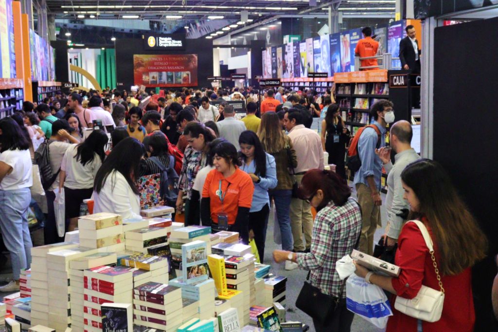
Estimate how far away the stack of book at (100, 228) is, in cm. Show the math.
Edge pixels: (78, 230), (123, 230)
Actual size ≈ 21.7 cm
Apparent size = 123 − 78 = 45 px
Focal length ≈ 530 px
Depth = focal length × actual size ÷ apparent size = 530 × 21.7 ÷ 45 = 255.6 cm
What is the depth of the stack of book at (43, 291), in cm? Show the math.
Edge pixels: (64, 243), (32, 326)
Actual size ≈ 41.9 cm
Apparent size = √((64 − 32)² + (326 − 243)²) = 89 px
Depth = focal length × actual size ÷ apparent size = 530 × 41.9 ÷ 89 = 249.5 cm
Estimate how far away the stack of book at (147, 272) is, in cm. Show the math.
Edge pixels: (118, 263), (166, 258)
Actual size ≈ 22.3 cm
Apparent size = √((166 − 118)² + (263 − 258)²) = 48 px
Depth = focal length × actual size ÷ apparent size = 530 × 22.3 ÷ 48 = 246.2 cm
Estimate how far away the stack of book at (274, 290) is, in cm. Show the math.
Edge pixels: (271, 275), (271, 305)
Actual size ≈ 17.9 cm
Apparent size = 305 − 275 = 30 px
Depth = focal length × actual size ÷ apparent size = 530 × 17.9 ÷ 30 = 316.2 cm
